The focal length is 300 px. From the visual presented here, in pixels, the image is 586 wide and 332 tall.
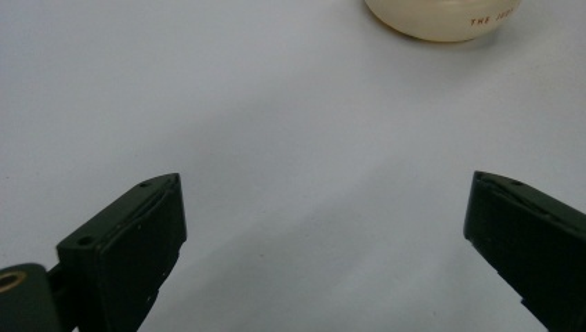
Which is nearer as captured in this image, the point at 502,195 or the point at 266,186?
the point at 502,195

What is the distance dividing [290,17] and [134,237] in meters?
0.190

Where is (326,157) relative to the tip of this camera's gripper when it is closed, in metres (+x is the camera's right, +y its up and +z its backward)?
(0.008, 0.012, -0.040)

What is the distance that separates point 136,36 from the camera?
199mm

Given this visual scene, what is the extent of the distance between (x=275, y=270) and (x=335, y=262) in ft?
0.084

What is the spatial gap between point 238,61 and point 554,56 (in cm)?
20.1

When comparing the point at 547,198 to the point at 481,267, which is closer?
the point at 547,198

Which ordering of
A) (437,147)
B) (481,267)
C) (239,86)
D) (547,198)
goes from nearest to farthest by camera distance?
(547,198) → (481,267) → (437,147) → (239,86)

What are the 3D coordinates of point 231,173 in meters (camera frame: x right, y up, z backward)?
(-0.031, -0.004, -0.149)

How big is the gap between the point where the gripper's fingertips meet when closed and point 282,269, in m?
0.041

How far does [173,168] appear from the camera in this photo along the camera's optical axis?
0.494 feet

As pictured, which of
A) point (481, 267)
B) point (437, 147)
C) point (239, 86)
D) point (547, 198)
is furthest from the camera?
point (239, 86)

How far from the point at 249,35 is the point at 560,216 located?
0.617 feet

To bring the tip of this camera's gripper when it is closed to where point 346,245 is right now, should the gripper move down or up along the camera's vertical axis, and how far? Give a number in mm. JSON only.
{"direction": "down", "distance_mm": 27}

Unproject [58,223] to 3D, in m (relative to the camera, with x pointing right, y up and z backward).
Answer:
(-0.107, -0.026, -0.136)

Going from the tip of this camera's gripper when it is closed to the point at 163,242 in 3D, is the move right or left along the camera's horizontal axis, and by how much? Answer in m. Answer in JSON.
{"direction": "left", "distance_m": 0.043}

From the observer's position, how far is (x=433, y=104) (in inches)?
6.71

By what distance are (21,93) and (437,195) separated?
237 millimetres

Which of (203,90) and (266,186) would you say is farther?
(203,90)

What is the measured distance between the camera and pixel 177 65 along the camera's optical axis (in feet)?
0.608

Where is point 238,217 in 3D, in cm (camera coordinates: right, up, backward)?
(-2.5, -2.4, -13.8)

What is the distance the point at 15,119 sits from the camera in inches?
6.48

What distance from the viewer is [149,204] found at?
7.2 centimetres

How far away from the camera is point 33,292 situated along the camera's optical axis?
0.169 feet

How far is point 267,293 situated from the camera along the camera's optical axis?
122 millimetres

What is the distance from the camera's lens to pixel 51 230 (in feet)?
0.441

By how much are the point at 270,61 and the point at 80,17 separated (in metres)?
0.142
